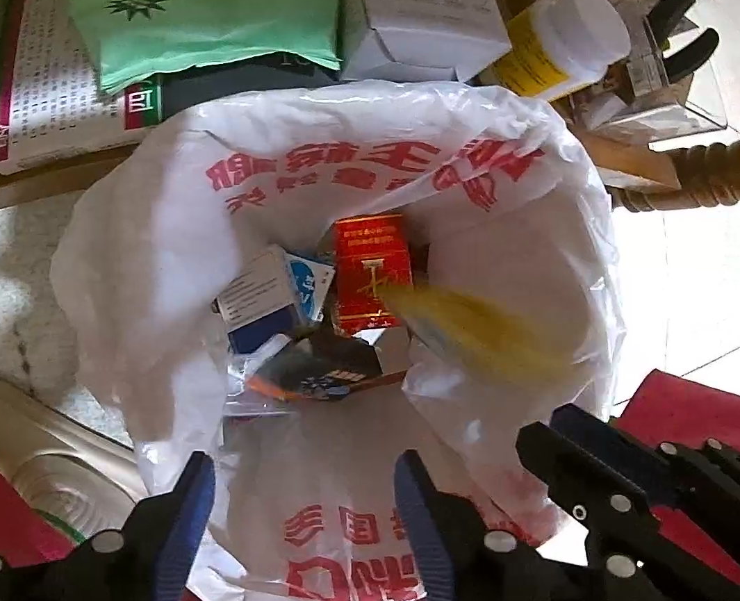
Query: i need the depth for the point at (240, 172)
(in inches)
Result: Roughly 7.6 in
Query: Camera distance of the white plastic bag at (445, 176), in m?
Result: Roughly 0.236 m
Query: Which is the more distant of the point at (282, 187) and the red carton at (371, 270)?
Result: The red carton at (371, 270)
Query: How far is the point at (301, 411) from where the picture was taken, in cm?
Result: Roughly 31.9 cm
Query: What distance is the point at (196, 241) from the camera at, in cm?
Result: Roughly 18.6 cm
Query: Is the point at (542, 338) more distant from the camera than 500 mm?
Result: No
